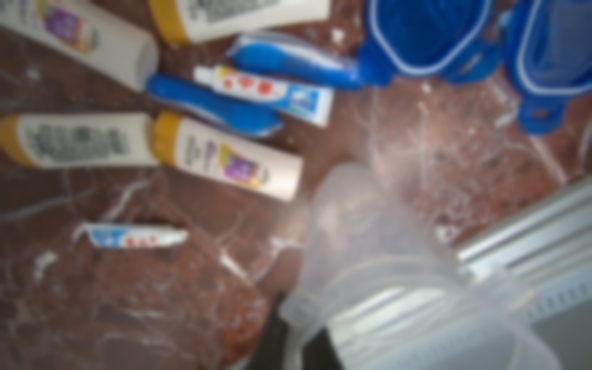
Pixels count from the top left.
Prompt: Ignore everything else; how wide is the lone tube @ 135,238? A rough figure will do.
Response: Around 2 cm across.

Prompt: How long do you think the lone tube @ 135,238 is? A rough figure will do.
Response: close to 10 cm

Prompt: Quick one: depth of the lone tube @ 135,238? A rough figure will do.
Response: Maybe 20 cm.

